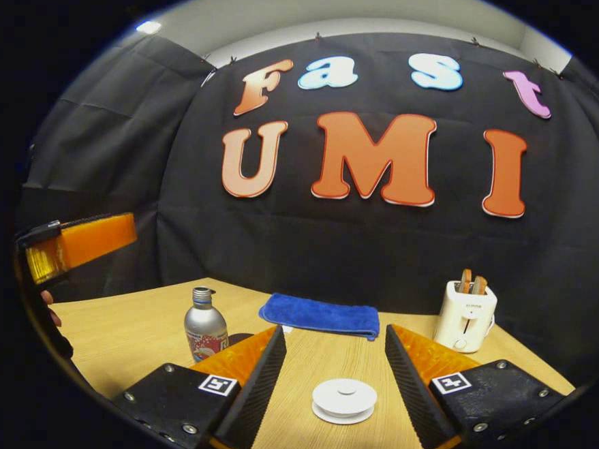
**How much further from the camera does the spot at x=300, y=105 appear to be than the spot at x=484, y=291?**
29.8 cm.

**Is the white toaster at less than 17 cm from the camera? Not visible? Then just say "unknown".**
No.

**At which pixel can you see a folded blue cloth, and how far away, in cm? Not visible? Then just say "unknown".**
x=320, y=315, 55.1 cm

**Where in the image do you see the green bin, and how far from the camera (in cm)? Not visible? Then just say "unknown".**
unknown

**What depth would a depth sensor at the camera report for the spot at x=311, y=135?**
63.1 cm.

